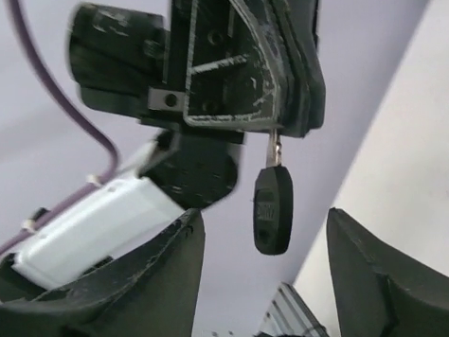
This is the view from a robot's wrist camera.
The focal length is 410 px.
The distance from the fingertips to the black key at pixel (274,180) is 2 centimeters.
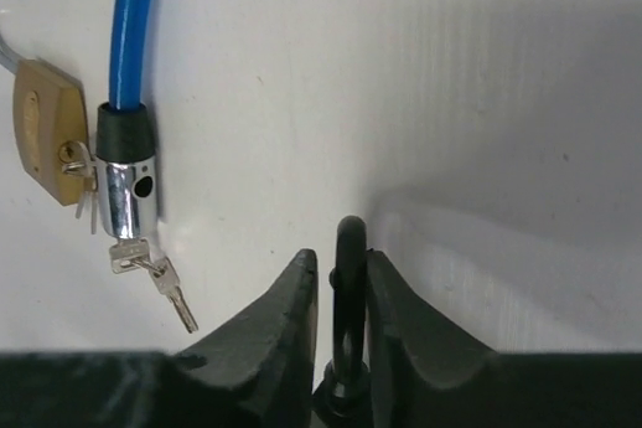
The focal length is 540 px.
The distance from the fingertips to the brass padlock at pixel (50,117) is 20 centimeters.
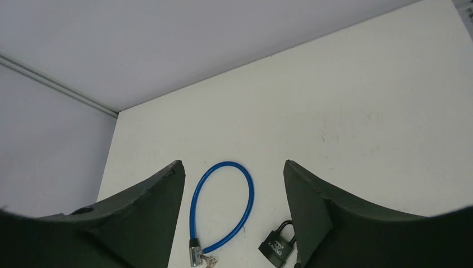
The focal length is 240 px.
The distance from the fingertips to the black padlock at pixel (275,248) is 38 centimeters.
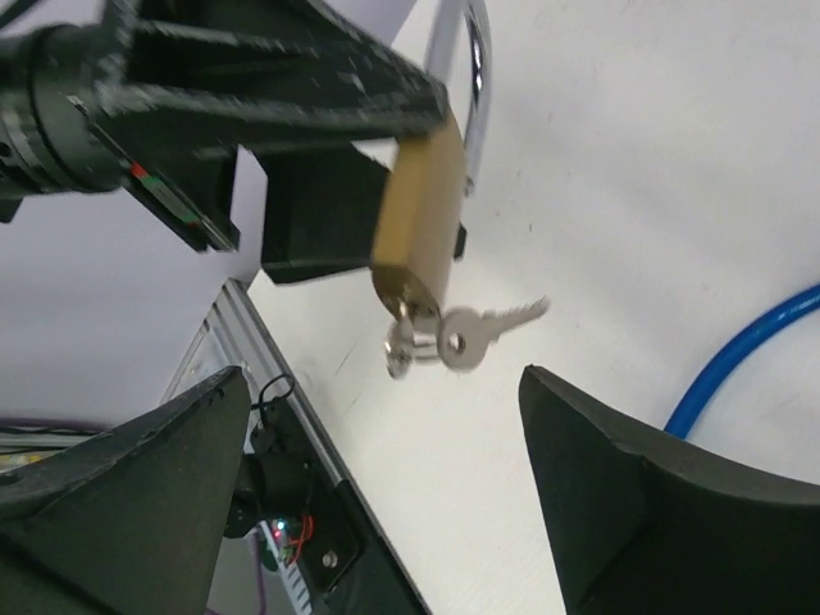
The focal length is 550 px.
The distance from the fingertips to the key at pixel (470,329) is 3 centimeters.
